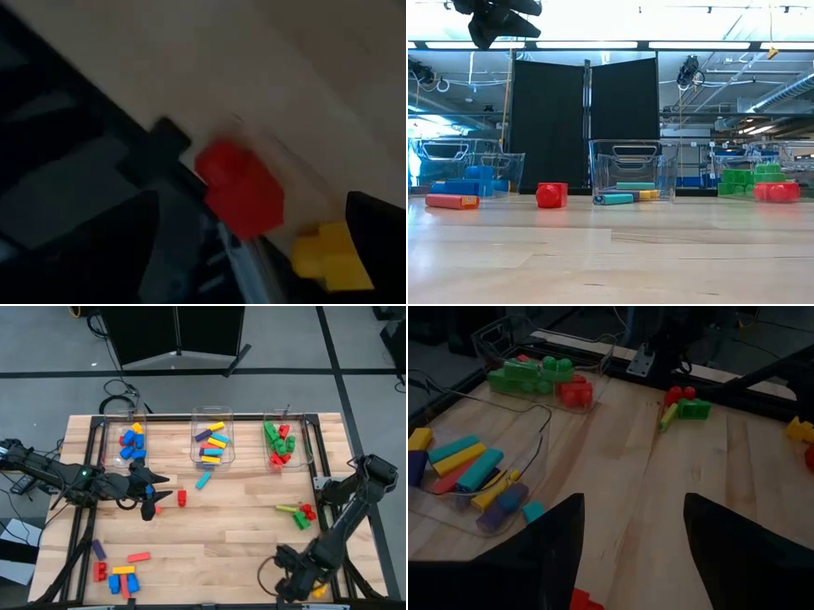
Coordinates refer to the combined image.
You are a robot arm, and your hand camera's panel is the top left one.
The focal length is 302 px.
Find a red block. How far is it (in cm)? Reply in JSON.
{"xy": [241, 188], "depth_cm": 17.0}
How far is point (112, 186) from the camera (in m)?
0.230
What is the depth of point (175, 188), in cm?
21.6
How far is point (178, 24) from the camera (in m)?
0.161
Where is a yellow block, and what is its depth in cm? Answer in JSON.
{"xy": [327, 255], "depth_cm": 18.9}
